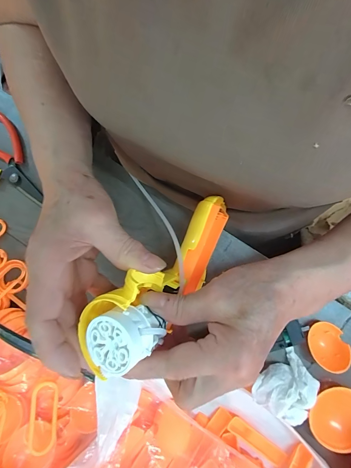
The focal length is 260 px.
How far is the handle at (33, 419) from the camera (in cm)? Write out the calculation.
Endpoints: (45, 381), (40, 456)
Physical size: about 6.0 cm
Size in pixels = sqrt((45 - 40)^2 + (456 - 381)^2) = 75 px
Depth = focal length * physical size / size in pixels = 260 * 6.0 / 75 = 20.8 cm
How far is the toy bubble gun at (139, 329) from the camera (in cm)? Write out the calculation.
Endpoints: (81, 350), (228, 216)
Physical size: about 14.3 cm
Size in pixels = sqrt((228 - 81)^2 + (350 - 216)^2) = 199 px
Depth = focal length * physical size / size in pixels = 260 * 14.3 / 199 = 18.7 cm
